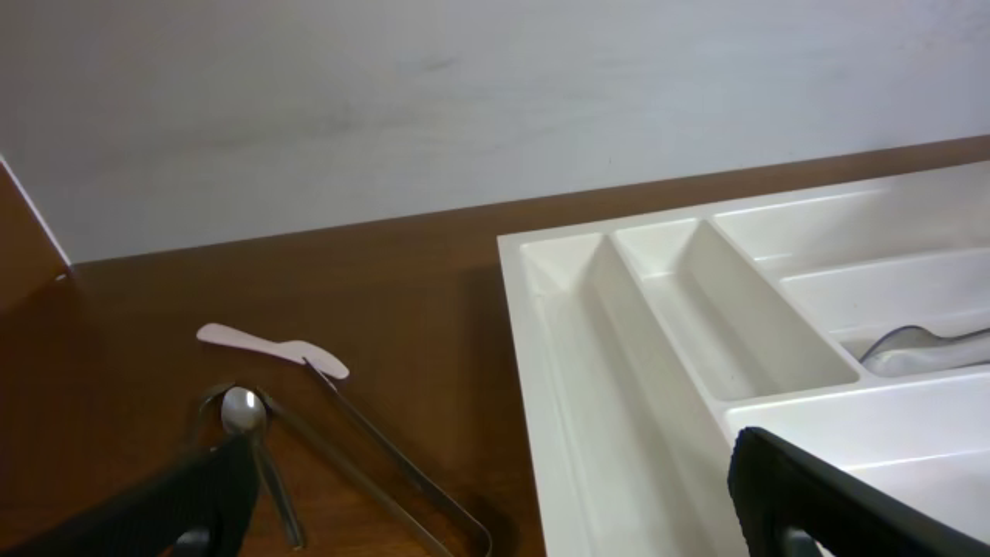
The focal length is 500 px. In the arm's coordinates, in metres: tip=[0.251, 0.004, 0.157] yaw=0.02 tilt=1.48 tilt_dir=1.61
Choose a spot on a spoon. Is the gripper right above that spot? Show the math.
Spoon: at (242, 407)
Going straight down, the gripper lands: below the picture
Error right in the picture ~ -0.196 m
Error up in the picture ~ 0.183 m
Picture right, in the arm's axes = (cos(yaw), sin(yaw)) = (cos(0.02), sin(0.02)) = (1.000, 0.020)
Picture up, in the arm's axes = (-sin(yaw), cos(yaw)) = (-0.020, 1.000)
Move = error right * picture right + error up * picture up = -0.196 * (1.000, 0.020) + 0.183 * (-0.020, 1.000) = (-0.200, 0.179) m
Target = tip + move = (0.251, 0.004) + (-0.200, 0.179) = (0.051, 0.183) m
Distance to move = sqrt((-0.200)**2 + 0.179**2) = 0.268 m
Lined up (within 0.02 m)? 0.268 >= 0.02, so no
